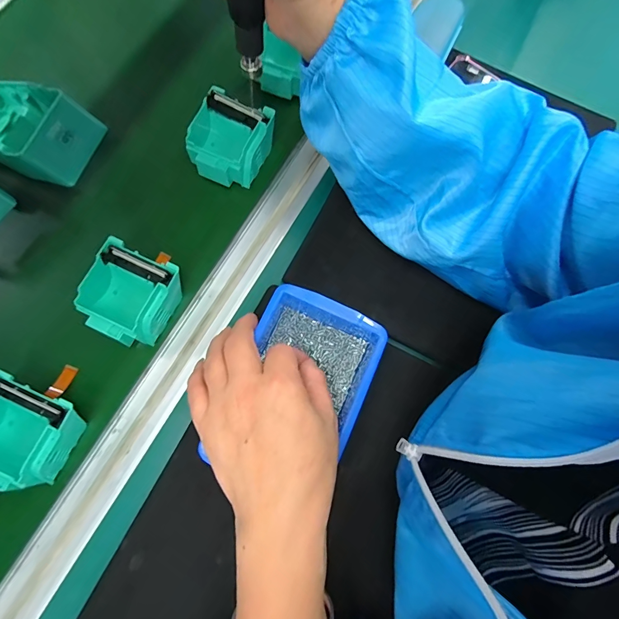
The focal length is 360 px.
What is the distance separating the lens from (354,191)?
1.018 ft

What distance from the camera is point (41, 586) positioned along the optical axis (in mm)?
292

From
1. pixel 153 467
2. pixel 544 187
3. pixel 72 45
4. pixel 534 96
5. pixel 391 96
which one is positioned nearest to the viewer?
pixel 391 96

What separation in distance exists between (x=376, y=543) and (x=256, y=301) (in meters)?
0.24

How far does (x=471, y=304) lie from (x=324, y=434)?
0.20 m

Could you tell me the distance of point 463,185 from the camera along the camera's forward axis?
26.3 centimetres

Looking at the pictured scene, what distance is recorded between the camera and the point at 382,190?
0.967ft

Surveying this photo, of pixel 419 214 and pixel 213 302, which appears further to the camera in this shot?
pixel 213 302

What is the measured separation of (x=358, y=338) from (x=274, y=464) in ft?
0.45

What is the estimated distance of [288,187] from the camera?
14.01 inches

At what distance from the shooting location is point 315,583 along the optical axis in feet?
0.68

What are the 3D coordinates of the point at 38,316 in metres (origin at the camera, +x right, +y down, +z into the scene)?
(-0.309, 0.008, 0.407)

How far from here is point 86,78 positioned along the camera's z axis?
57.3cm

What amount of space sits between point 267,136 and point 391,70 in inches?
6.75

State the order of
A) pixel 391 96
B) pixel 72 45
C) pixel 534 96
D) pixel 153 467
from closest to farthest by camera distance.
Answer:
pixel 391 96
pixel 534 96
pixel 153 467
pixel 72 45

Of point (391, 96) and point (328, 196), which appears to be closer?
point (391, 96)

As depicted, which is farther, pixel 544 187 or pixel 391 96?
pixel 544 187

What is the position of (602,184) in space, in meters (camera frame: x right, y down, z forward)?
(0.184, -0.079, 0.225)

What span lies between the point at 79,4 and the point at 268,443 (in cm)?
67.4

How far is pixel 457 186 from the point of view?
10.47 inches

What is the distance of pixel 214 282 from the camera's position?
0.35 m

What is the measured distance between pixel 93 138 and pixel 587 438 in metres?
0.46

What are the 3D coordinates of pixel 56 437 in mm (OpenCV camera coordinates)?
(-203, 102, 286)
